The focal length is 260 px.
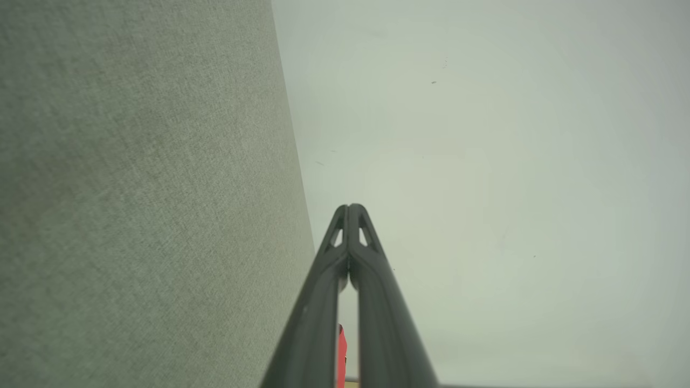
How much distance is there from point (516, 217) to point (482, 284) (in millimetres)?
215

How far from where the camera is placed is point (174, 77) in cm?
17.0

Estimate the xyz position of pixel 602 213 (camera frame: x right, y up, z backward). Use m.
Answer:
(0.586, -0.019, -0.562)

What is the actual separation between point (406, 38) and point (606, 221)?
60.9 cm

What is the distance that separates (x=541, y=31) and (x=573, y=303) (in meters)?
0.700

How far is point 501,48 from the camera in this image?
0.444 metres

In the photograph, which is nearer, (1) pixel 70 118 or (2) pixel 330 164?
(1) pixel 70 118

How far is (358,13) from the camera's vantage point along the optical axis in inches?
16.89

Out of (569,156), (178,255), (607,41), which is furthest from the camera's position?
(569,156)

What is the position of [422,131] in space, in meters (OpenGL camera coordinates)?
(0.159, 0.152, -0.532)

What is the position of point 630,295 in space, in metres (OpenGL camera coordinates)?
(0.776, -0.248, -0.655)

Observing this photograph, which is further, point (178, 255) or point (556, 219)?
point (556, 219)

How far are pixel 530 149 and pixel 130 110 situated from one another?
24.98 inches

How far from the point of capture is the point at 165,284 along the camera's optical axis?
0.541 ft

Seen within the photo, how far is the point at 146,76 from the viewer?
0.148 metres

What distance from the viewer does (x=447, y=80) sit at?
1.580 ft

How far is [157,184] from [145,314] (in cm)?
8.0

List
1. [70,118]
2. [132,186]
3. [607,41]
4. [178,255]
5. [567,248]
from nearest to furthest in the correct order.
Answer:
[70,118]
[132,186]
[178,255]
[607,41]
[567,248]

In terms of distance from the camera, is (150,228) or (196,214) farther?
(196,214)

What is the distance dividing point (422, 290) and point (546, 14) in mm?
660

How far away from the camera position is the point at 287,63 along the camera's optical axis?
47.3 centimetres

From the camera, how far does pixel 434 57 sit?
46.3cm

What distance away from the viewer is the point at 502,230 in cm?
61.3
